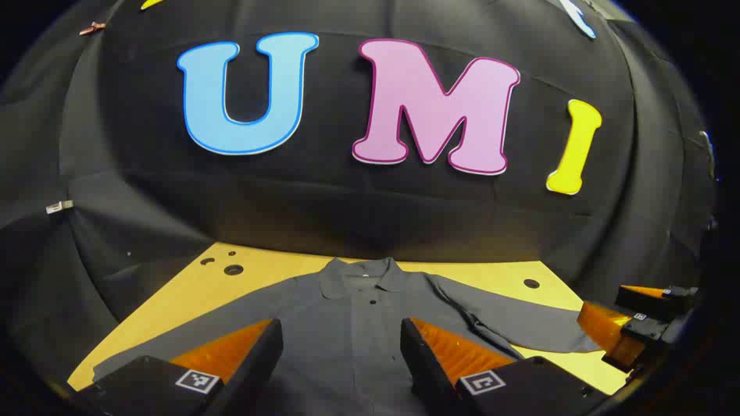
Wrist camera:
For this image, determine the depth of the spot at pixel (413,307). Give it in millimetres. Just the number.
516
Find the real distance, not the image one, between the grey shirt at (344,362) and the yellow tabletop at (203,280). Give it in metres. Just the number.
0.409
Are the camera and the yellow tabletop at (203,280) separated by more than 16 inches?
yes
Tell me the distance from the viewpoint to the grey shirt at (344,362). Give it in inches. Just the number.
13.7
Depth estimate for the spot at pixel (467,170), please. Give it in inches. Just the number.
21.0
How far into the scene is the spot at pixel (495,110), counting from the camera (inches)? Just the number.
18.1
